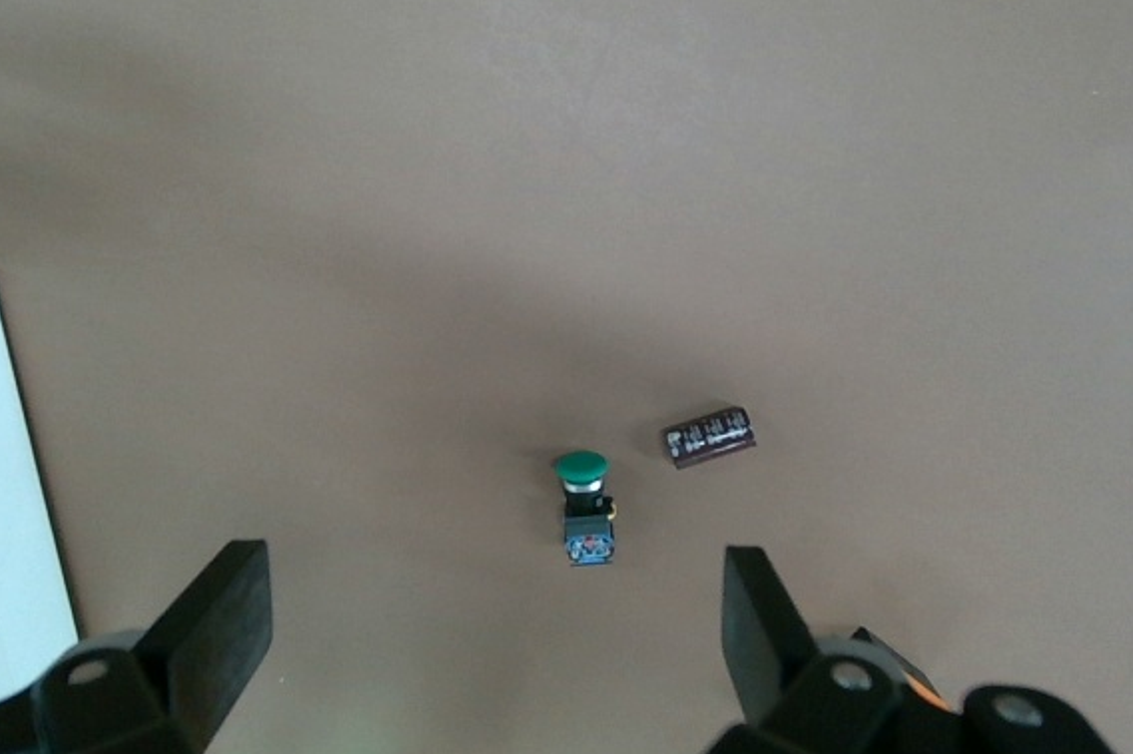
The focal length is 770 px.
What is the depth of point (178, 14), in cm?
55.0
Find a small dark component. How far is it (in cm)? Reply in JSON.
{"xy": [725, 431], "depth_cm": 55.8}
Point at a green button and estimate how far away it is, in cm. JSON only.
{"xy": [583, 465], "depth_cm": 56.9}
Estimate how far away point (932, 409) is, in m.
0.573
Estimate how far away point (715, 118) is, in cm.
54.7
